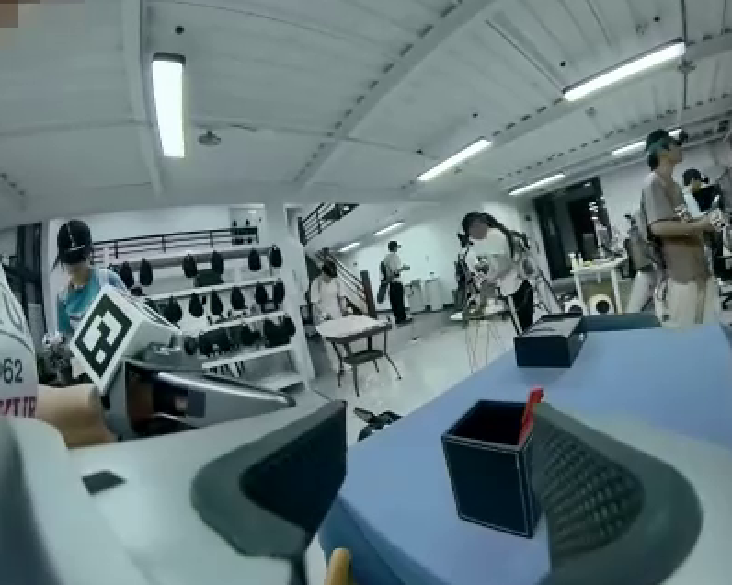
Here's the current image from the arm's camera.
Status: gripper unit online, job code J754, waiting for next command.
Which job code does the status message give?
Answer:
Job code J754
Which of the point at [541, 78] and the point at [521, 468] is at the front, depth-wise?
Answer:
the point at [521, 468]
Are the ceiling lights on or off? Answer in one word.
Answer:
On
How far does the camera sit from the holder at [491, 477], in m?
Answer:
0.222 metres
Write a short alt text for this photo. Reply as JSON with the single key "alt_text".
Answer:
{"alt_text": "Wide-angle view from a gripper in a bright workshop, with people standing at tables in the background"}
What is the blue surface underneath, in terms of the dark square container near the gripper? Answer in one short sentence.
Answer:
The dark square container is standing on the blue surface.
